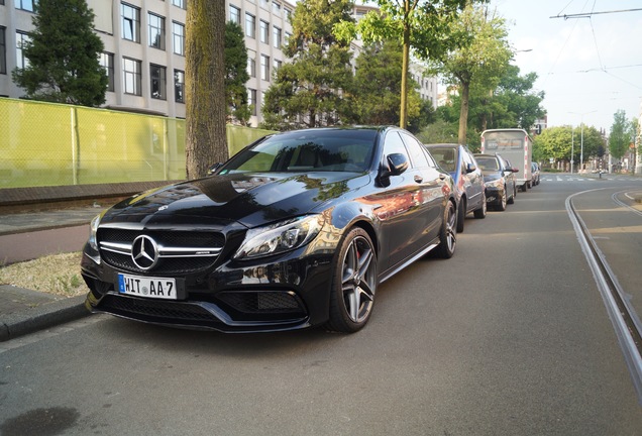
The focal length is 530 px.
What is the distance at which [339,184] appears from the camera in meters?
4.08

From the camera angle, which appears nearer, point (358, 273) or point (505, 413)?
point (505, 413)

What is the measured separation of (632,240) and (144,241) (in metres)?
7.96

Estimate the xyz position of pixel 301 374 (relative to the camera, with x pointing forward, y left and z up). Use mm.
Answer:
(3143, 116, -926)

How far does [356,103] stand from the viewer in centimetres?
3697

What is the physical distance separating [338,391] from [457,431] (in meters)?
0.70

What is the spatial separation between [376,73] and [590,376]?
39365 millimetres

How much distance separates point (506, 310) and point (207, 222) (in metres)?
2.67

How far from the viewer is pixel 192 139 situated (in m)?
6.76

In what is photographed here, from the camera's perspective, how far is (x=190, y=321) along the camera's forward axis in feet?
10.8

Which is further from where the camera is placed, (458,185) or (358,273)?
(458,185)

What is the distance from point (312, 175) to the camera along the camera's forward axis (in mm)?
4406

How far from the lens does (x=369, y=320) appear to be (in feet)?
13.8

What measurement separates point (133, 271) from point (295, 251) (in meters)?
1.06

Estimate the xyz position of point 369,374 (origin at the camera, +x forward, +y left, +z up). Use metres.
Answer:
(3.13, -0.29, -0.92)

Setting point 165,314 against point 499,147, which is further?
point 499,147

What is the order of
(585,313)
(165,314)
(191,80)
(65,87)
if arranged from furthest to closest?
(65,87) → (191,80) → (585,313) → (165,314)

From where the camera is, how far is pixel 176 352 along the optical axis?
11.5 feet

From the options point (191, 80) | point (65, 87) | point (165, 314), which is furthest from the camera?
point (65, 87)

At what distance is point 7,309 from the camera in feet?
13.6

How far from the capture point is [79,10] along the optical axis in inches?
1009

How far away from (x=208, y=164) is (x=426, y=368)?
14.6 ft

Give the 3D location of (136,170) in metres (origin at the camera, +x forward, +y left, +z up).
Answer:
(14.09, 4.87, 1.27)
